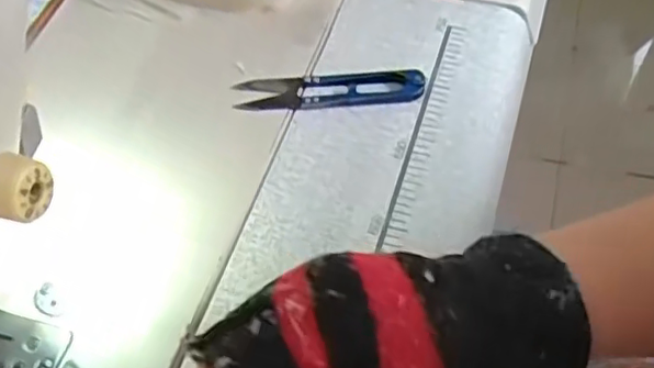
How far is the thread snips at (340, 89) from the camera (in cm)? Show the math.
Endpoints: (236, 104), (424, 92)
Physical span ≈ 10.6 cm
Apparent span = √((424 − 236)² + (104 − 92)²) = 188 px
Focal length ≈ 660 px
Distance from the camera = focal length × physical span ÷ apparent span = 660 × 10.6 ÷ 188 = 37.2 cm
